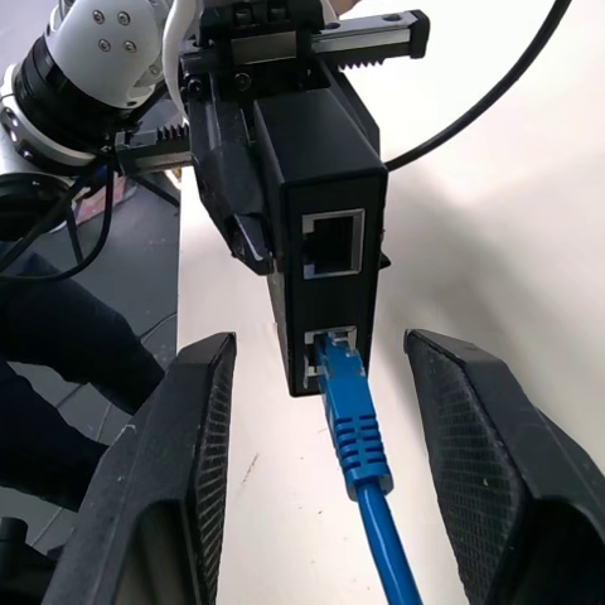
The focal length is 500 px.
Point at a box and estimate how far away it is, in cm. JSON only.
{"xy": [320, 232], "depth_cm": 10.0}
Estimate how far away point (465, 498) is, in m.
0.07
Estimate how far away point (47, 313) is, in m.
0.79
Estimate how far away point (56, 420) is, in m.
0.82
